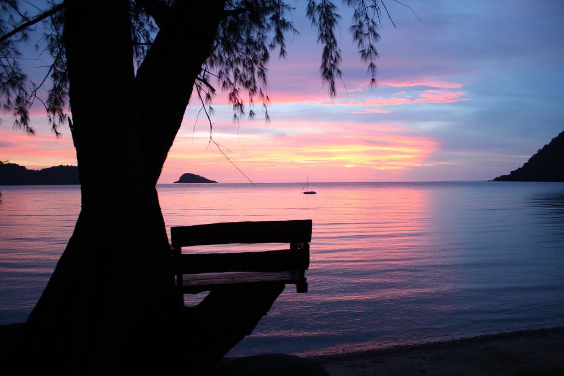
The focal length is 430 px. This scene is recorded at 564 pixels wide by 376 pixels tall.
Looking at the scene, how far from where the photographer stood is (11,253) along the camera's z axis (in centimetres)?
1395

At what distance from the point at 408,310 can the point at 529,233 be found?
1333cm

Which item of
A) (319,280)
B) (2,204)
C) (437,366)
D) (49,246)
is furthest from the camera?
(2,204)

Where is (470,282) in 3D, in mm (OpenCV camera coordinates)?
(4227, 2123, 9578)

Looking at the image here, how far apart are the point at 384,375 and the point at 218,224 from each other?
2579 mm

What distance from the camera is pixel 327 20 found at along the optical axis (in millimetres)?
4902

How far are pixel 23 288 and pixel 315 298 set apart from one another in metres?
6.32

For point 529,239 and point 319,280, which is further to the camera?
point 529,239

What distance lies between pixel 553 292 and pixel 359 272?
409 cm

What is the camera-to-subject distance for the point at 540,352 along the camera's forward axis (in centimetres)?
495

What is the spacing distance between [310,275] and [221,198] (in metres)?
50.9

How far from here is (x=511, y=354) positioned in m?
4.95

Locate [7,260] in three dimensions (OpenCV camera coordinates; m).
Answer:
(-8.23, 2.16, 12.81)

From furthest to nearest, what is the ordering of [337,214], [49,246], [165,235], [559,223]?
1. [337,214]
2. [559,223]
3. [49,246]
4. [165,235]

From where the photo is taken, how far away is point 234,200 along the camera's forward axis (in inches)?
2098

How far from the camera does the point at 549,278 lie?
32.2ft

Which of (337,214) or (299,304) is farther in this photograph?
(337,214)

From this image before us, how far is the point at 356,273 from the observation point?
34.8 ft

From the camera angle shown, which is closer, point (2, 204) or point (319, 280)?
point (319, 280)

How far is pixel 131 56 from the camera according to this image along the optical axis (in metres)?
2.85

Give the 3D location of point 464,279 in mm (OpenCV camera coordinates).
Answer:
(4242, 2124, 9930)

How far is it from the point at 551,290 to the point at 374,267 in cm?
401

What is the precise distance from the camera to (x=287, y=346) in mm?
6055
